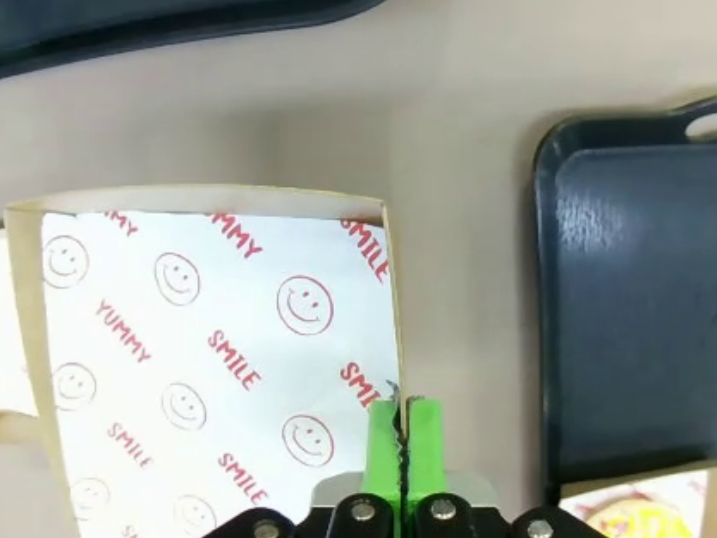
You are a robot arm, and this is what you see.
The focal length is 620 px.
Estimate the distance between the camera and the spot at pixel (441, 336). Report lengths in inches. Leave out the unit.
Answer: 14.7
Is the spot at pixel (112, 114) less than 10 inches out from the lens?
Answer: Nope.
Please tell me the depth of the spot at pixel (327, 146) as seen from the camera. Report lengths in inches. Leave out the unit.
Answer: 13.9
